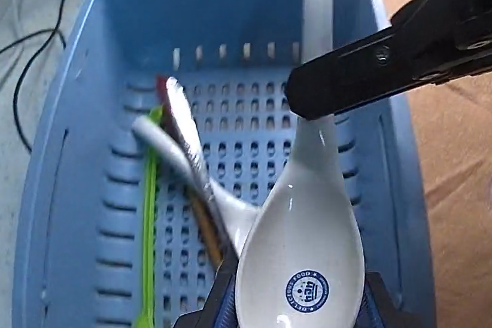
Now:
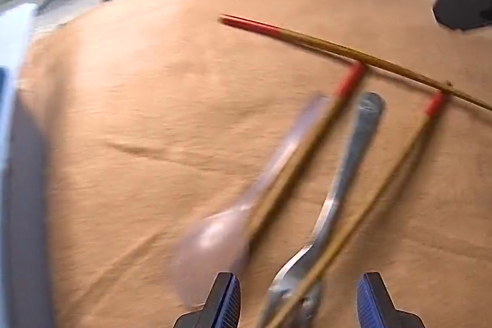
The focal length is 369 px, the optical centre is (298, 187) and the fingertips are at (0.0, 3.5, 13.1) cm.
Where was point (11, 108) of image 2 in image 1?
[379, 9]
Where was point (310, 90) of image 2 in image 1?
out of view
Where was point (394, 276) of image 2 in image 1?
out of view
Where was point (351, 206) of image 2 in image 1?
out of view
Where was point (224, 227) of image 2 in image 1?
out of view
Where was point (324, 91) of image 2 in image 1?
out of view
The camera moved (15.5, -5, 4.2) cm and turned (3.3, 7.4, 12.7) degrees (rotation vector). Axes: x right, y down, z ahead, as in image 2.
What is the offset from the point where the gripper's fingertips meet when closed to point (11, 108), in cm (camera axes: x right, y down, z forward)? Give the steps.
In image 1: (379, 9)
Lens distortion: too large to triangulate
Depth by eye ≈ 15.2 cm
Right of the camera ≈ -15.7 cm
Down from the camera ≈ -4.3 cm
Offset = (right, down, depth) - fingertips = (-15.7, -4.3, 15.2) - (0.0, 3.5, 13.1) = (-15.7, -7.8, 2.1) cm
Between the fingers? no
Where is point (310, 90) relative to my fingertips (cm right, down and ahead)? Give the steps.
In image 1: out of view, so can't triangulate
Depth by eye ≈ 23.8 cm
Right of the camera = (x - centre x) · depth / focal length = (310 - 298) · 23.8 / 369 = 0.8 cm
Down from the camera = (y - centre y) · depth / focal length = (90 - 187) · 23.8 / 369 = -6.3 cm
Offset = (right, down, depth) - fingertips = (0.8, -6.3, 23.8) - (0.0, 3.5, 13.1) = (0.8, -9.8, 10.7) cm
Between the fingers? no
